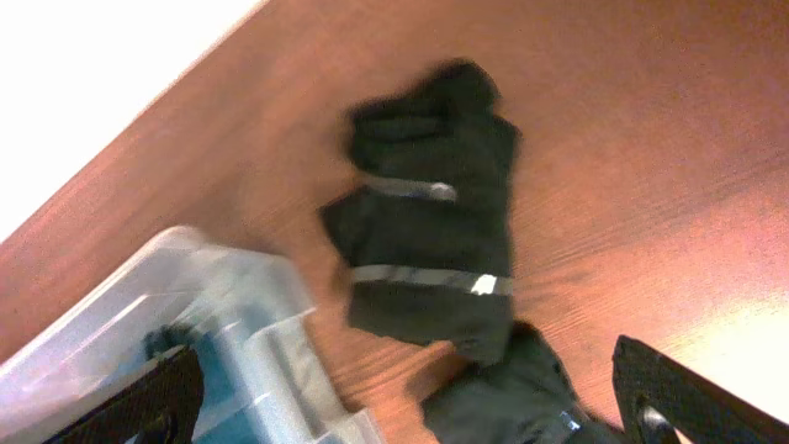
The black garment near column 432, row 137 is the target. How far do I shift sideways and vertically to align? Answer in mm.

30 millimetres to the right and 2 millimetres up

From the tips of the fingers, how far forward along the approach axis is the black garment near column 432, row 137? Answer in mm.

Roughly 232 millimetres

